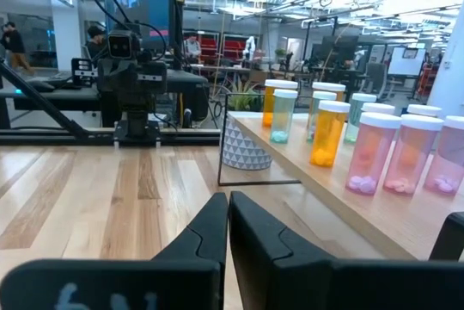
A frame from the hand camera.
- Estimate how much forward motion is left before the fingertips come level with the pink bottles located at [408, 155]. [inches]
= 4.1
- How much lateral travel brings the tool tip in line with the pink bottles located at [408, 155] (inches)? Positive means right.
= 5.9
